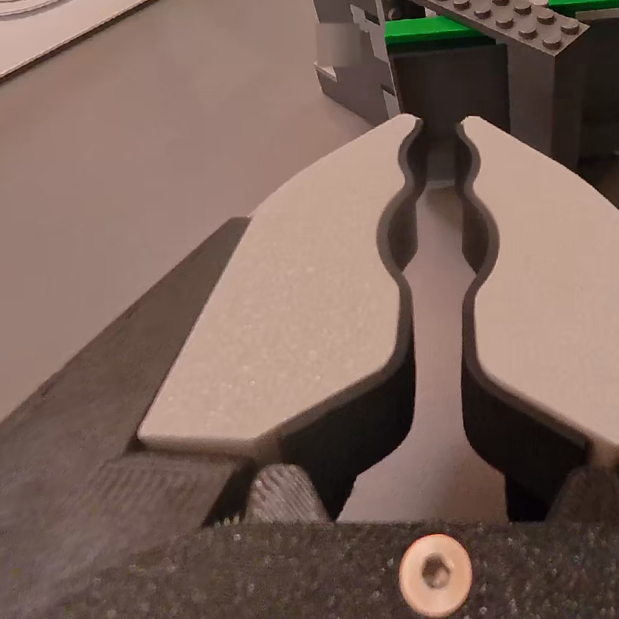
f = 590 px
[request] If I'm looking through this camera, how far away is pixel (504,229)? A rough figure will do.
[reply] Roughly 0.09 m
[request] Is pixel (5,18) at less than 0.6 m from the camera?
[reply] Yes
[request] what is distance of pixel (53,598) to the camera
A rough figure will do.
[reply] Roughly 0.06 m
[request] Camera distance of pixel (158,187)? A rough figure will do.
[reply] Roughly 0.26 m
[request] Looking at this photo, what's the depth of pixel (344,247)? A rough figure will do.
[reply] Roughly 0.09 m
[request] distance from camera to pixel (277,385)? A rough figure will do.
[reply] Roughly 0.08 m
